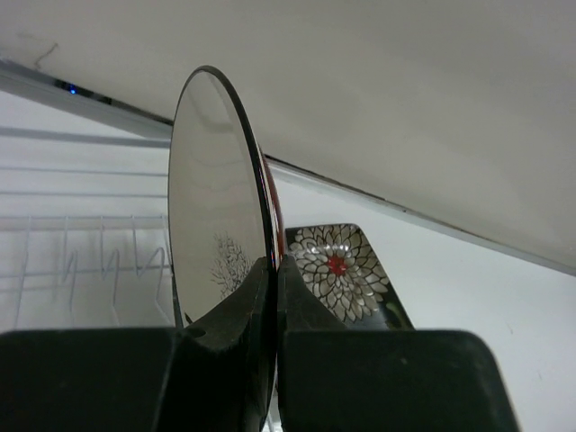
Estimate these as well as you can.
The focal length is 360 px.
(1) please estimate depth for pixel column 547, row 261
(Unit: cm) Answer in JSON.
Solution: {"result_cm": 68.1}
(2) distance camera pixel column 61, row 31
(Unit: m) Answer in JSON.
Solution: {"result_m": 0.409}
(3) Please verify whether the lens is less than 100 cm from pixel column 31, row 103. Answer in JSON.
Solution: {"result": true}
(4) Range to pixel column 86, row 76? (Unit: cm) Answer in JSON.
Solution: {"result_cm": 45.3}
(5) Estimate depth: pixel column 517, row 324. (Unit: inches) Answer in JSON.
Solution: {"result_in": 20.9}
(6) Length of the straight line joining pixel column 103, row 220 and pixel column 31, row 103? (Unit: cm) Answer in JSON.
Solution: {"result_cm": 19.0}
